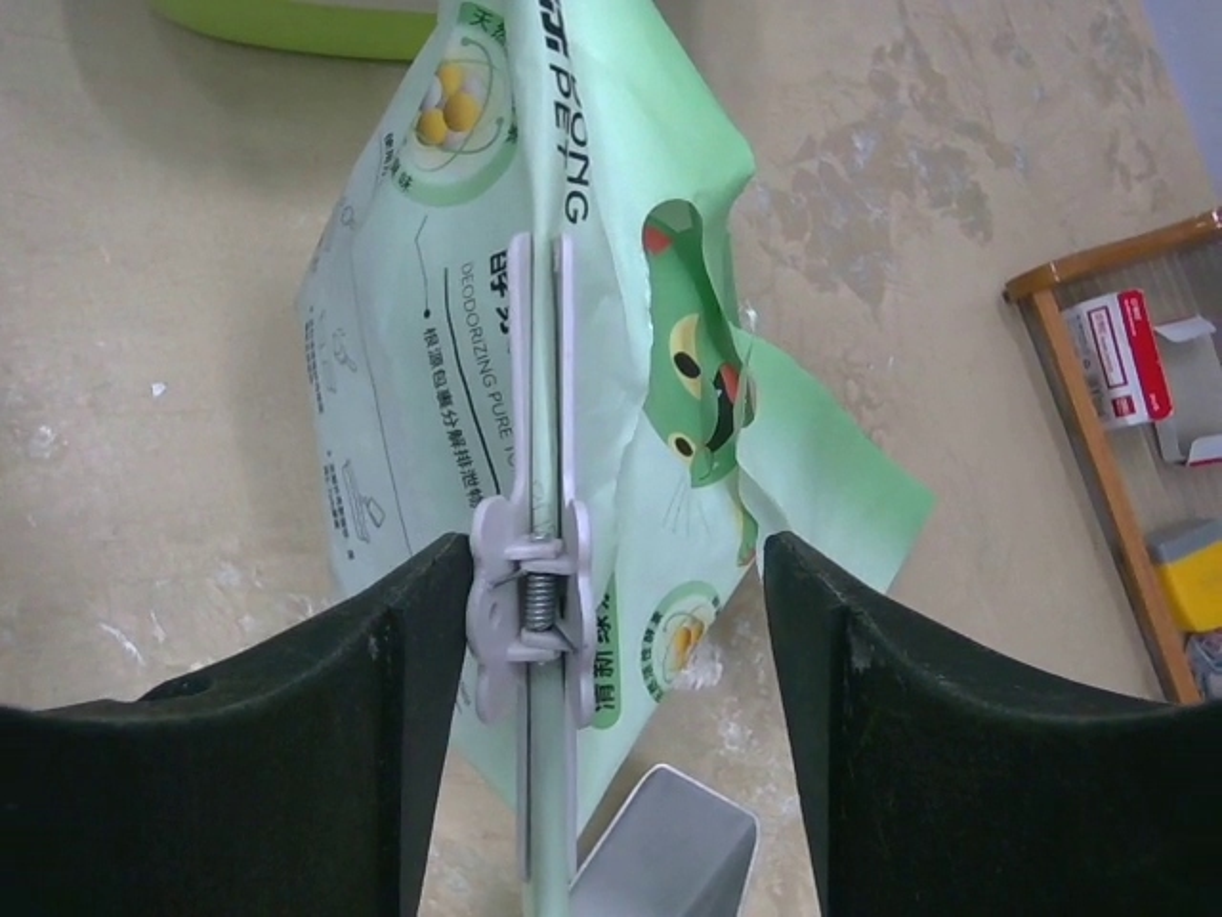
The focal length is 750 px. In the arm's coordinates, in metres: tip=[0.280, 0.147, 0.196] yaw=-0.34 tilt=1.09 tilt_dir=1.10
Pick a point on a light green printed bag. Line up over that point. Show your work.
Light green printed bag: pixel (541, 123)
Where the gripper would land: (520, 579)
Gap right in the image ≈ -0.015 m, after correcting for the viewing angle (in raw pixels, the point is right of the landing spot)
Gap up in the image ≈ 0.097 m
Image right, in the arm's axes = (cos(yaw), sin(yaw)) = (cos(-0.34), sin(-0.34)) = (0.943, -0.333)
Image up, in the arm's axes = (-sin(yaw), cos(yaw)) = (0.333, 0.943)
Move = gap right × image right + gap up × image up = -0.015 × (0.943, -0.333) + 0.097 × (0.333, 0.943) = (0.018, 0.096) m
New position = tip + move = (0.280, 0.147) + (0.018, 0.096) = (0.298, 0.243) m
Length of the move = √(0.018² + 0.096²) = 0.098 m
Lined up to begin with (within 0.02 m)? 0.098 ≥ 0.02, so no
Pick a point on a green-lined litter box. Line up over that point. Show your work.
Green-lined litter box: pixel (379, 29)
Where the gripper would land: (520, 579)
Gap right in the image ≈ -0.068 m
Gap up in the image ≈ 0.225 m
Image right, in the arm's axes = (cos(yaw), sin(yaw)) = (cos(-0.34), sin(-0.34)) = (0.943, -0.333)
Image up, in the arm's axes = (-sin(yaw), cos(yaw)) = (0.333, 0.943)
Move = gap right × image right + gap up × image up = -0.068 × (0.943, -0.333) + 0.225 × (0.333, 0.943) = (0.011, 0.235) m
New position = tip + move = (0.280, 0.147) + (0.011, 0.235) = (0.291, 0.382) m
Length of the move = √(0.011² + 0.235²) = 0.235 m
Lined up to begin with (within 0.02 m)? 0.235 ≥ 0.02, so no
